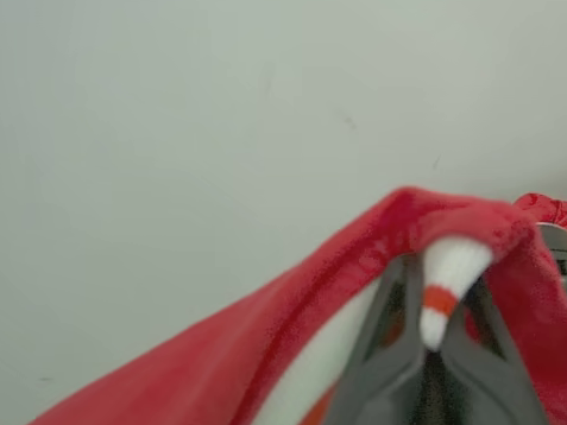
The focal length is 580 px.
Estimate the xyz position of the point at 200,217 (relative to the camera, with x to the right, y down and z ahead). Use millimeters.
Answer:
(-86, 6, 661)

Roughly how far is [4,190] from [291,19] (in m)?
0.311

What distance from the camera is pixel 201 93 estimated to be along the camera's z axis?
23.79 inches

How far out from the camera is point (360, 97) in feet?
2.297

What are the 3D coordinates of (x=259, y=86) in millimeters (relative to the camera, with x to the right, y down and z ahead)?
(-22, -133, 631)

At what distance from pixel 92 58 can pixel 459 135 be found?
1.610ft

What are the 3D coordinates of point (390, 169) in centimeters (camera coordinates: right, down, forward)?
(14.3, -5.9, 77.1)

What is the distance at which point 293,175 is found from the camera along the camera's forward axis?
69.9 centimetres

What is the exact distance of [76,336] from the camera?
648 mm

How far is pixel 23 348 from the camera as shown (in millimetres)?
625

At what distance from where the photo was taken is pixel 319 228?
75.1 cm

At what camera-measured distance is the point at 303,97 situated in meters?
0.663

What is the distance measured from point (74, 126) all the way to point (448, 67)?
1.490ft

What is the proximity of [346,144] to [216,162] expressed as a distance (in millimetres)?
167

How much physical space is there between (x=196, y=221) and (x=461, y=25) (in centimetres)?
41.4

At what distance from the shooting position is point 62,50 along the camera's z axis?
531mm

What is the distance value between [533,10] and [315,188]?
0.412 metres

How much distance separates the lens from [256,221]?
701 millimetres
